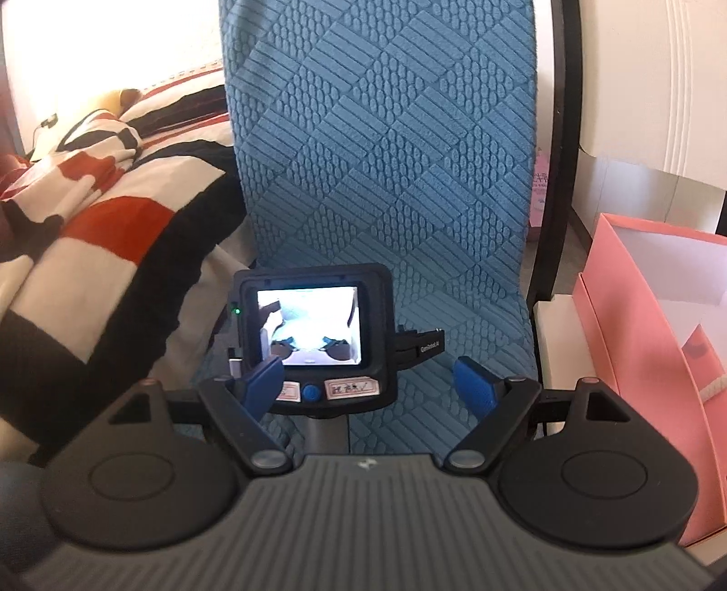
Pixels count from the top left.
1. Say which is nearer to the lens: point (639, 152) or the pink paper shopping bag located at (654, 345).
the pink paper shopping bag located at (654, 345)
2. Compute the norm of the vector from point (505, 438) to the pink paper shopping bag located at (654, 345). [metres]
around 0.240m
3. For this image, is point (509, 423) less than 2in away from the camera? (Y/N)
N
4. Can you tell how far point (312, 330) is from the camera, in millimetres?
around 188mm
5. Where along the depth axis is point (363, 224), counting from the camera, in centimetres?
around 38.4cm
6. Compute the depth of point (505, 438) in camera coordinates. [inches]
around 2.4in
